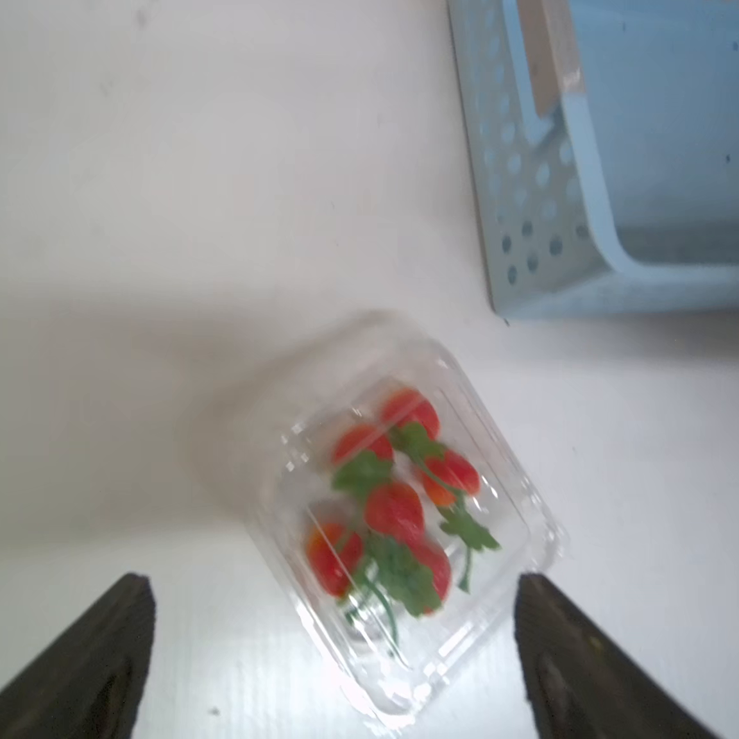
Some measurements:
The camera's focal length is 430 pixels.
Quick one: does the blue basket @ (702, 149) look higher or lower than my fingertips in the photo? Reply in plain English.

The blue basket @ (702, 149) is higher in the photo.

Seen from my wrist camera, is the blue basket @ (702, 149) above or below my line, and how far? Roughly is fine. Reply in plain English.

To bring the jaws onto the blue basket vertically in the wrist view, the gripper should travel 72 mm up.

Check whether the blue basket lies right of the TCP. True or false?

True

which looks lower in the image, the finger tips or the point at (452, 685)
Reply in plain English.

The point at (452, 685) is lower in the image.

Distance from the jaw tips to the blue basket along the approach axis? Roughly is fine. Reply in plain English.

To be level with the blue basket, the gripper must still advance 241 mm.

